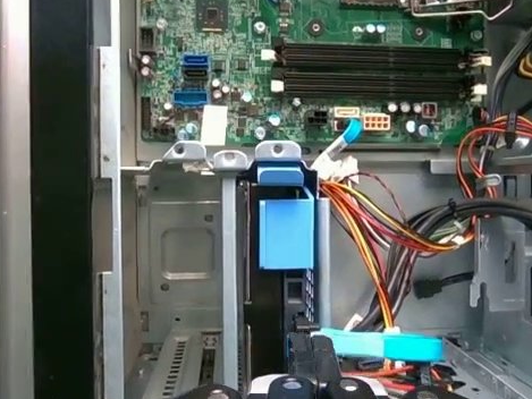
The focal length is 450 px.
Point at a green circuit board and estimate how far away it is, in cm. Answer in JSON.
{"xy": [212, 8], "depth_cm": 30.0}
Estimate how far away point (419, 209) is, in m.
0.332
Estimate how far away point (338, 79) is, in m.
0.307
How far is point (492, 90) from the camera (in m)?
0.322
